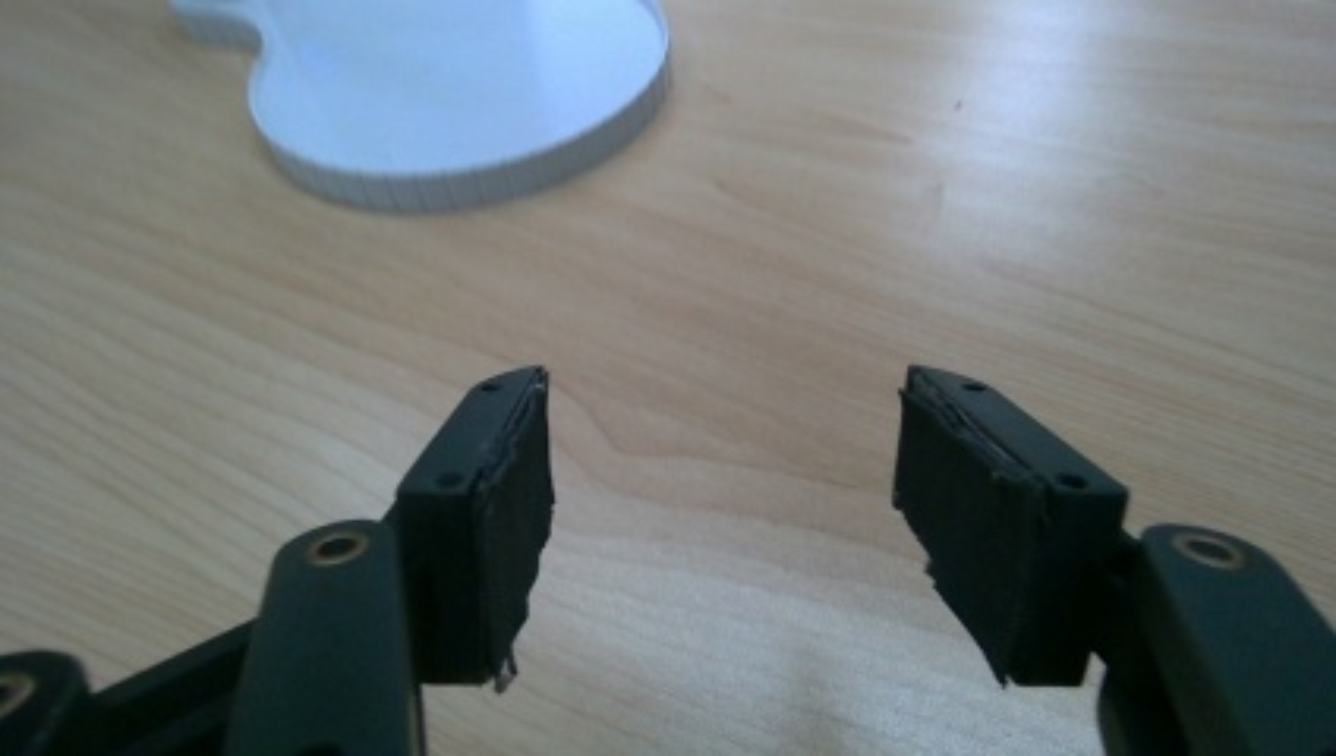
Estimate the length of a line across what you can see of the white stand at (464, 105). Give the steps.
Actual size ~ 15.7 cm
Edges: (250, 105), (660, 105)
Size in the image = 660 - 250 = 410 px
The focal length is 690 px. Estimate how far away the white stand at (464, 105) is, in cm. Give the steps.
Distance = focal length * actual size / size in the image = 690 * 15.7 / 410 = 26.4 cm
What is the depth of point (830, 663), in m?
0.146
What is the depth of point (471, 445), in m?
0.078
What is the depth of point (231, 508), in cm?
17.4
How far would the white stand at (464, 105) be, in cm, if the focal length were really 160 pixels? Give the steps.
Distance = focal length * actual size / size in the image = 160 * 15.7 / 410 = 6.1 cm
